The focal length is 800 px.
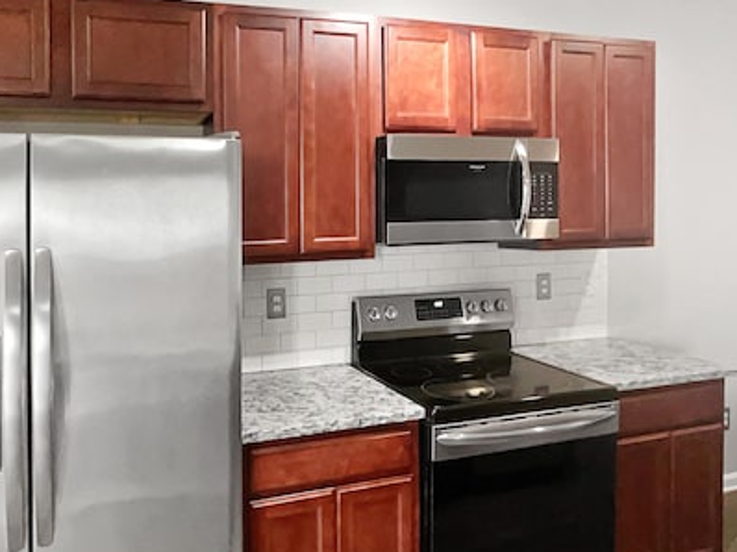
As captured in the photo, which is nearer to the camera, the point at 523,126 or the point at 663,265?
the point at 523,126

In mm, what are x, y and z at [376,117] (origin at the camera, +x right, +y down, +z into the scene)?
(25, -568, 2978)

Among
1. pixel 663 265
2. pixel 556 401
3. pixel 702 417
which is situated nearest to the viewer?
pixel 556 401

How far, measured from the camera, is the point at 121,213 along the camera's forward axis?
196 centimetres

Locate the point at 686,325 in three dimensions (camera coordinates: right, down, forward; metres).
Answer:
(1.63, 0.26, 4.35)

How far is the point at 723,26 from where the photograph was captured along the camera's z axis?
14.6 ft

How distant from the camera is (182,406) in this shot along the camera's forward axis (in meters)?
2.03

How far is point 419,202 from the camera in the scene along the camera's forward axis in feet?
9.76

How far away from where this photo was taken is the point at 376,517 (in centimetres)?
254

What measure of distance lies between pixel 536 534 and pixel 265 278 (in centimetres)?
136

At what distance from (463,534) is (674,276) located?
2.25 m

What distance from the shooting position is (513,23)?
12.3ft

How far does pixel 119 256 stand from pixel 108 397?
352 mm

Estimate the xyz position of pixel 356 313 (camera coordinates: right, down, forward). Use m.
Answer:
(-0.05, 0.16, 3.26)

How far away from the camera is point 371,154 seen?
9.73ft

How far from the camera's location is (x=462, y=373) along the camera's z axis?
3.13 m

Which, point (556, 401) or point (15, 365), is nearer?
point (15, 365)

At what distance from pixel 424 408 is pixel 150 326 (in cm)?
101

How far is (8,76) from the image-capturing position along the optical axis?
7.97 feet

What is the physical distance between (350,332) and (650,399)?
3.84 ft

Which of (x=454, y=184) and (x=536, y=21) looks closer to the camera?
(x=454, y=184)

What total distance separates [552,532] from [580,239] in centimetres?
123

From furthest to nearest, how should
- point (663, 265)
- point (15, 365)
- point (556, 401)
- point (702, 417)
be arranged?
point (663, 265)
point (702, 417)
point (556, 401)
point (15, 365)
